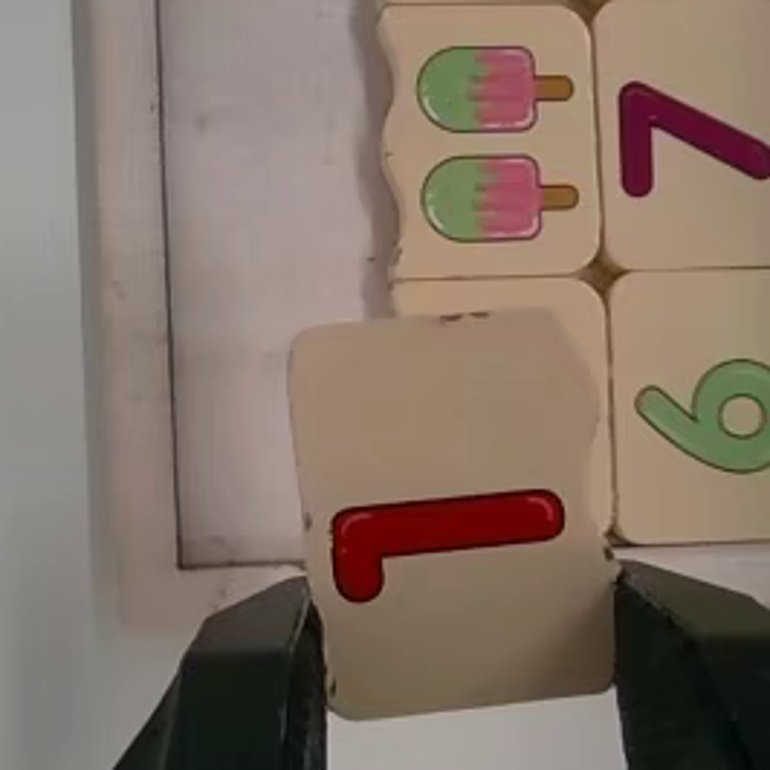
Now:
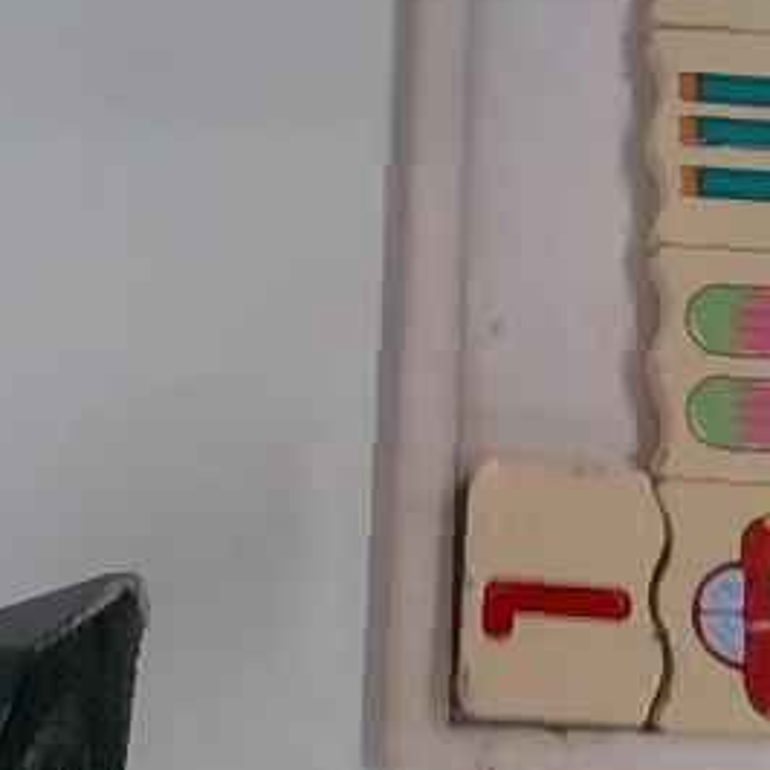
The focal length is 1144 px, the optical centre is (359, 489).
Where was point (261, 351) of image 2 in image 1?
out of view
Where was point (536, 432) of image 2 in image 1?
[257, 239]
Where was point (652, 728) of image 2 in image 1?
hidden
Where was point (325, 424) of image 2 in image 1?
[18, 250]
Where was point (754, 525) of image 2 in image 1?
hidden
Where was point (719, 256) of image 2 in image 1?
[453, 13]
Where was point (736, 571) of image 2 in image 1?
hidden
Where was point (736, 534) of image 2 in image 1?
hidden
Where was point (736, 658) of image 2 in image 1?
hidden
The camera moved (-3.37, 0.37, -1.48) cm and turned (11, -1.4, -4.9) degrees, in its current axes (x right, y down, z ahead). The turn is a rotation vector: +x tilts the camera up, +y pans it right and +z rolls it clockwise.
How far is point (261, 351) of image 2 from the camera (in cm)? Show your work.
In image 1: out of view, so can't triangulate
Depth: about 16.8 cm
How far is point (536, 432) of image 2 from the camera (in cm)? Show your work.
In image 1: (257, 239)
Lens distortion: small
Without the rotation = (257, 239) rotated by (-11, 1.4, 4.9) degrees = (299, 456)
Parallax in x = 299 - 536 = -237 px
Pixels from centre = 299 - 359 = -60 px
Depth = (focal length * move right - pixels from centre * move ahead) / parallax = (1144 * (-3.37) - (-60) * (-1.48)) / (-237) = (-3855.28 - 88.8) / (-237) = -3944.08 / (-237) = 16.6 cm
